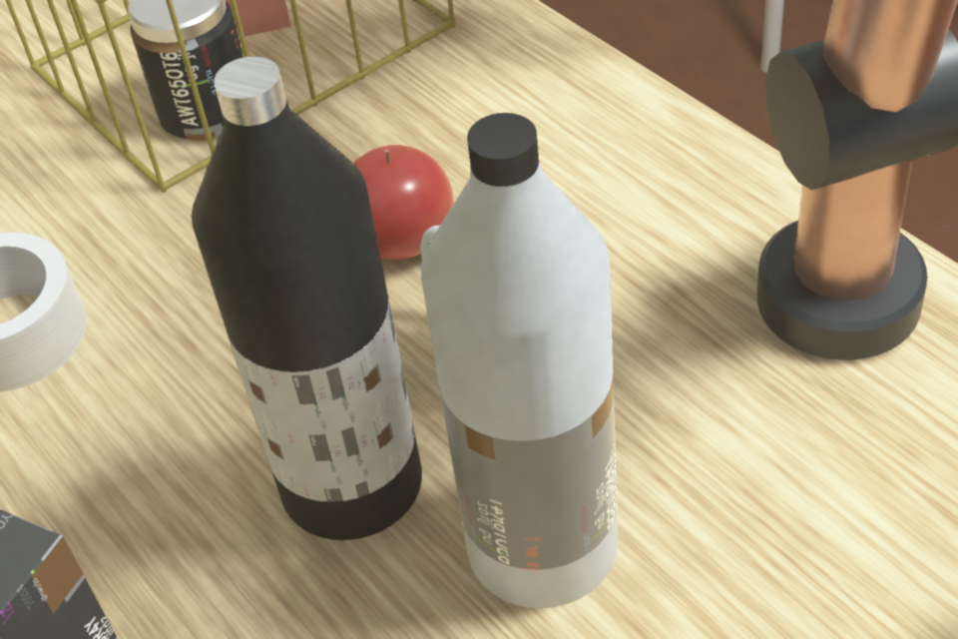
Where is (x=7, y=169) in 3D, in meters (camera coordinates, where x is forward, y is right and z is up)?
(1.117, -0.362, 0.115)

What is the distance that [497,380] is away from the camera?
673 mm

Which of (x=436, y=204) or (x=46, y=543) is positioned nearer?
(x=46, y=543)

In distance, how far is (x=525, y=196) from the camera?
0.626 metres

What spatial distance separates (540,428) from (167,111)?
524 millimetres

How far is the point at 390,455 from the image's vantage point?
0.825m

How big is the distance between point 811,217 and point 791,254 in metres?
0.066

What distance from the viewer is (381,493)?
2.753 ft

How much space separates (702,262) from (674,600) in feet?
0.869

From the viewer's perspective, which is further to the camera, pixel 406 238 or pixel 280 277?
pixel 406 238

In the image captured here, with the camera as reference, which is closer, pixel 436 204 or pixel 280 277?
pixel 280 277

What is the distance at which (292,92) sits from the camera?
45.26 inches

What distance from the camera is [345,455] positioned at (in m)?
0.802

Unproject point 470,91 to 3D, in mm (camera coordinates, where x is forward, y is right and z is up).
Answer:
(1131, -7, 177)

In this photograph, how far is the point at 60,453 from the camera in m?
0.924

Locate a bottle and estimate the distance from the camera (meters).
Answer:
(525, 372), 0.666 meters

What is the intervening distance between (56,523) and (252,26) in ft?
1.594

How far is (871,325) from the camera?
0.894 m
